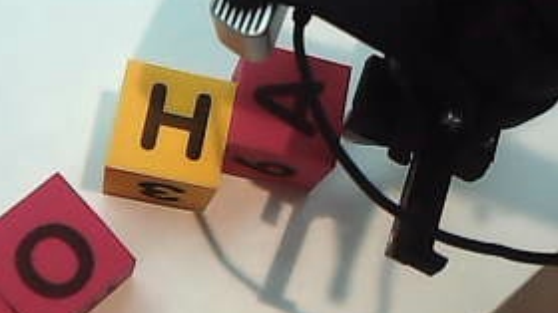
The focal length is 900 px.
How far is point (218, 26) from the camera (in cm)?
33.5
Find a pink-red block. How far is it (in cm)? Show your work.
Pixel: (48, 256)
Endpoints: (8, 210), (92, 306)
Apparent size = √((92 - 8)² + (306 - 210)²) = 128 px
True size ≈ 5.3 cm
Depth = focal length · true size / apparent size = 900 · 5.3 / 128 = 37.3 cm
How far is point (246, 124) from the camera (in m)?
0.41
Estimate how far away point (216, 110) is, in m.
0.41
